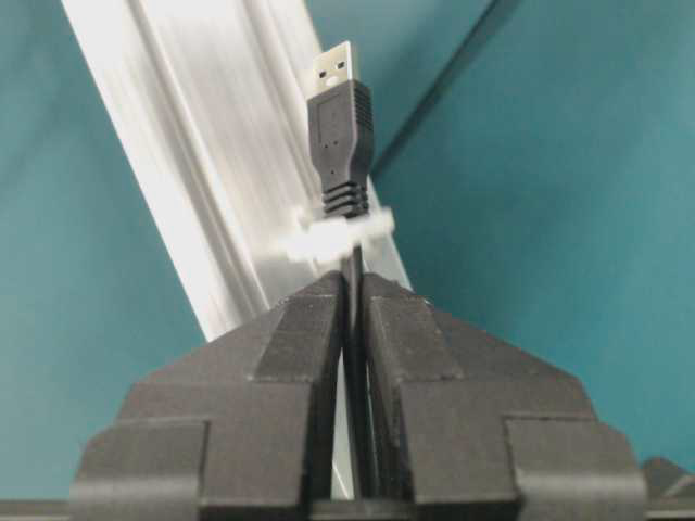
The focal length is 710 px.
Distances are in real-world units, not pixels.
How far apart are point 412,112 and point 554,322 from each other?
8.9 cm

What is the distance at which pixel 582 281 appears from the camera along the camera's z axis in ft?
0.82

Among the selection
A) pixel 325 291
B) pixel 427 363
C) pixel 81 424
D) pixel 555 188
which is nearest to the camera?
pixel 427 363

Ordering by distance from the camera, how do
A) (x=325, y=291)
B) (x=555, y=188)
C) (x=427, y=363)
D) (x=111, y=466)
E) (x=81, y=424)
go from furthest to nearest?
(x=555, y=188)
(x=81, y=424)
(x=325, y=291)
(x=427, y=363)
(x=111, y=466)

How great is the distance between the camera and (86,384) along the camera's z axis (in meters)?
0.22

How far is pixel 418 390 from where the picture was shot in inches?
3.24

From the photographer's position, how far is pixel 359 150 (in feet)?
0.52

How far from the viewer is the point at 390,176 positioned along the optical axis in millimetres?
235

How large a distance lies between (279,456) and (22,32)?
18.8 cm

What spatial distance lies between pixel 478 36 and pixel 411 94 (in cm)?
3.1

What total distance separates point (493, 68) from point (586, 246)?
0.07 m

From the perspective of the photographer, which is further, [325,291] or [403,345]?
[325,291]

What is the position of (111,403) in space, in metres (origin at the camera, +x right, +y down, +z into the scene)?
(-0.072, 0.041, 0.218)

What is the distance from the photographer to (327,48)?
0.23 meters

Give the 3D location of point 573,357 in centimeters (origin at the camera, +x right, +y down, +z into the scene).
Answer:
(8.2, 3.1, 25.1)

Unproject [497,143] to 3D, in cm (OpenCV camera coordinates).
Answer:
(5.3, -4.3, 24.1)

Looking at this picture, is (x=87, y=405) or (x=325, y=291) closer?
(x=325, y=291)

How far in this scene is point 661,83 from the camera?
0.821 ft

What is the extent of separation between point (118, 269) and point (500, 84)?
139 millimetres

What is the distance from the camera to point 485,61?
238mm

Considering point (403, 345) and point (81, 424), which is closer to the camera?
point (403, 345)

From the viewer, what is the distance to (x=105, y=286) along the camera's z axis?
217 mm

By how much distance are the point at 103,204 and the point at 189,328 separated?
1.81 inches
